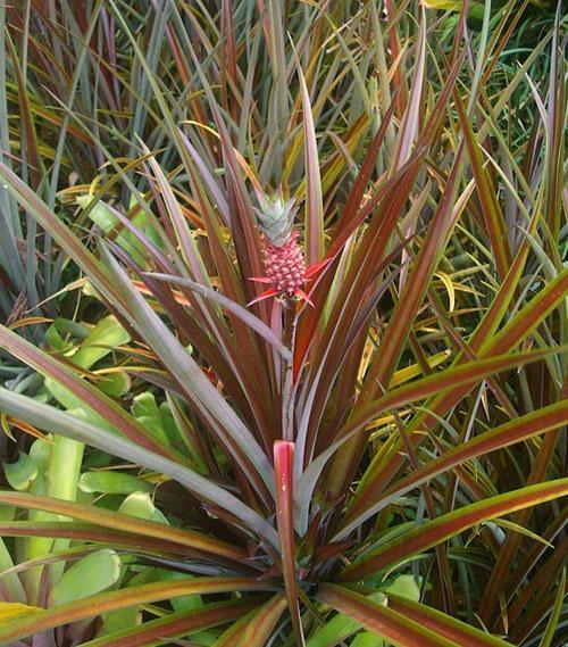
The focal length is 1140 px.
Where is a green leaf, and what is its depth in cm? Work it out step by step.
Position in the image: (113, 482)
Edges: (78, 480), (152, 486)
Span in pixels = sqrt((152 - 78)^2 + (486 - 480)^2) = 74 px
True span: about 9.8 cm
Distance = focal length * true span / span in pixels = 1140 * 9.8 / 74 = 151.0 cm
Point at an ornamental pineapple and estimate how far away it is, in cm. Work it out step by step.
Position in the image: (281, 249)
Edges: (274, 196), (286, 296)
Span in pixels = sqrt((286 - 274)^2 + (296 - 196)^2) = 101 px
True span: about 10.0 cm
Distance = focal length * true span / span in pixels = 1140 * 10.0 / 101 = 112.9 cm
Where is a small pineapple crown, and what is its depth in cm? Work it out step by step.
Position in the image: (275, 217)
Edges: (272, 196), (280, 245)
Span in pixels = sqrt((280 - 272)^2 + (245 - 196)^2) = 50 px
True span: about 4.9 cm
Distance = focal length * true span / span in pixels = 1140 * 4.9 / 50 = 111.7 cm
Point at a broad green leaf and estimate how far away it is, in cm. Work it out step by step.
Position in the image: (86, 578)
Edges: (49, 602), (118, 557)
Span in pixels = sqrt((118 - 49)^2 + (602 - 557)^2) = 82 px
True span: about 9.9 cm
Distance = focal length * true span / span in pixels = 1140 * 9.9 / 82 = 137.6 cm
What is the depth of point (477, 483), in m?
1.374
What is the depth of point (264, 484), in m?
1.366
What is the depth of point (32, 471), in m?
1.643
